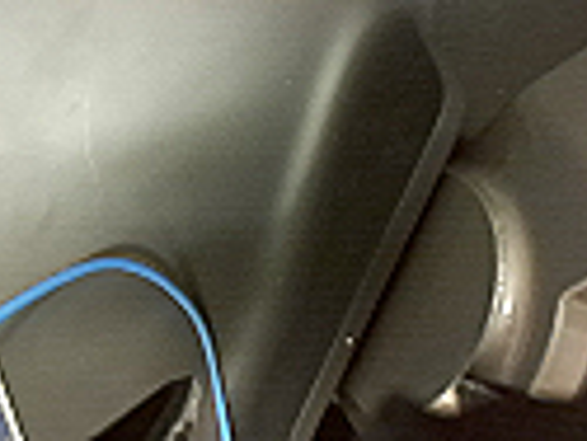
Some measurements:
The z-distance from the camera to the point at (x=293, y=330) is 18.5 centimetres.
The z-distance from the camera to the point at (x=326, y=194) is 18.6 centimetres.
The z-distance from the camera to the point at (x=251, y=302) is 19.7 centimetres.
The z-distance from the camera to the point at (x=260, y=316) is 19.5 centimetres.
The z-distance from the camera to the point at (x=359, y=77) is 18.1 centimetres.
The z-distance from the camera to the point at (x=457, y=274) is 14.8 centimetres.
